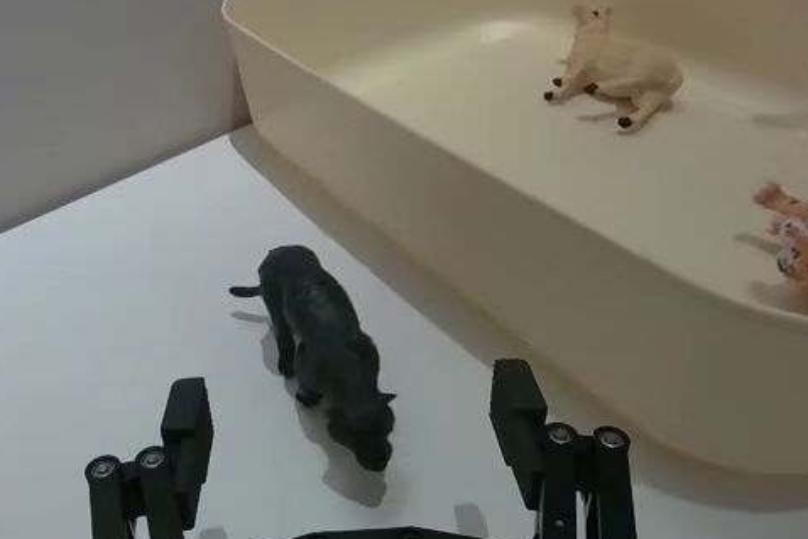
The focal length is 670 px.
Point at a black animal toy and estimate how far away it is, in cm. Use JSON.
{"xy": [325, 348], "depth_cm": 20.4}
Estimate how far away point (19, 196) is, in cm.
35.1
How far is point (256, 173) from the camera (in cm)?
37.0
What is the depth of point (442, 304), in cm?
27.8
